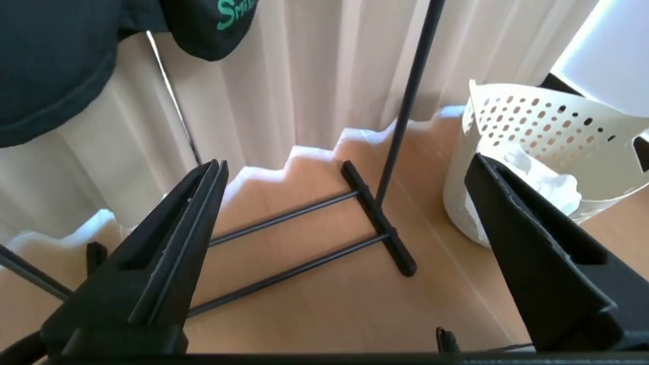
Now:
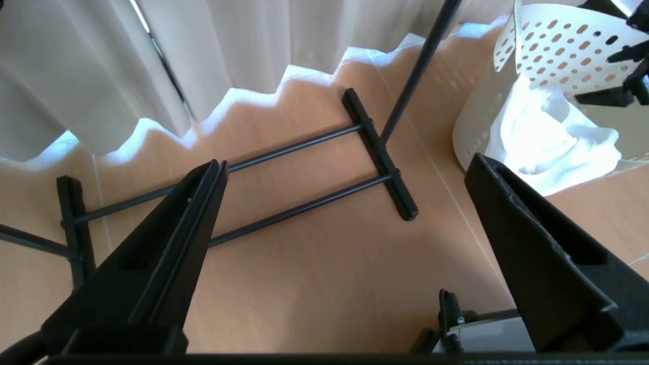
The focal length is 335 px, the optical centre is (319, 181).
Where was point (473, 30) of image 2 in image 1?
[452, 111]
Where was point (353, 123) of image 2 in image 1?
[351, 189]
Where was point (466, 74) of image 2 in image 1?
[450, 146]
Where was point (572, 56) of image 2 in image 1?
[534, 124]
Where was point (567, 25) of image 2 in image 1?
[522, 99]
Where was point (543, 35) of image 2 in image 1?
[504, 108]
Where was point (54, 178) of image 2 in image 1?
[85, 247]
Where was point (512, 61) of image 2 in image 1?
[475, 125]
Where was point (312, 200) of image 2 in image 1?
[317, 259]
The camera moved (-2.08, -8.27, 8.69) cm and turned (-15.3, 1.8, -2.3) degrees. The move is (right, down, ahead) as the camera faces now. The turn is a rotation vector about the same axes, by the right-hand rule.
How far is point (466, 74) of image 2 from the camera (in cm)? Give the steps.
Same point in image 1: (450, 146)
Lens distortion: small
With the camera's turn undone = (450, 146) rotated by (15.3, -1.8, 2.3) degrees = (449, 57)
Shift in x = 449 - 466 = -17 px
Pixels from centre = 449 - 319 = 130 px
Depth = (focal length · move right - pixels from centre · move ahead) / shift = (335 · (-2.08) - 130 · 8.69) / (-17) = (-696.8 - 1129.7) / (-17) = -1826.5 / (-17) = 107.4 cm
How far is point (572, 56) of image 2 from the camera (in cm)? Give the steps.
Same point in image 1: (534, 124)
Lens distortion: small
With the camera's turn undone = (534, 124) rotated by (15.3, -1.8, 2.3) degrees = (540, 37)
Shift in x = 540 - 572 = -32 px
Pixels from centre = 540 - 319 = 221 px
Depth = (focal length · move right - pixels from centre · move ahead) / shift = (335 · (-2.08) - 221 · 8.69) / (-32) = (-696.8 - 1920.49) / (-32) = -2617.29 / (-32) = 81.8 cm
